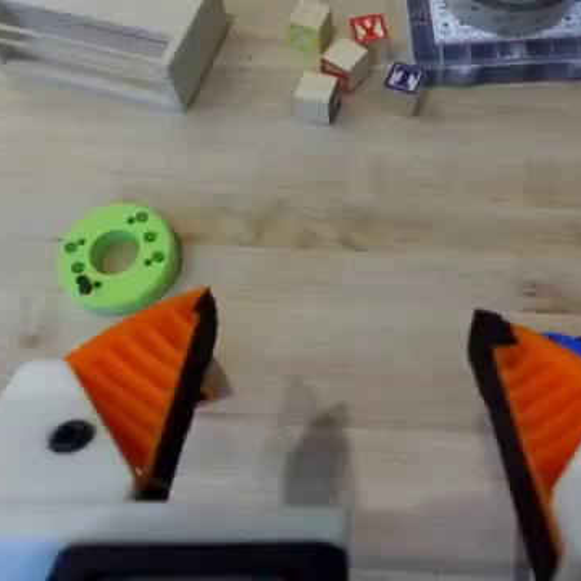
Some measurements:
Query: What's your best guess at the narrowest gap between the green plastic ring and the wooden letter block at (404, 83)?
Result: 0.21 m
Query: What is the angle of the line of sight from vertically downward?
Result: 23 degrees
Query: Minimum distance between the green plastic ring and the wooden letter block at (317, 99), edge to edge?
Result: 0.15 m
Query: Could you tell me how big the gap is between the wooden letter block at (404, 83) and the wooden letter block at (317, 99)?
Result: 0.04 m
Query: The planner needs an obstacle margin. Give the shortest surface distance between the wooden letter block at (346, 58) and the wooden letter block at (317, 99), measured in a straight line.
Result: 0.01 m
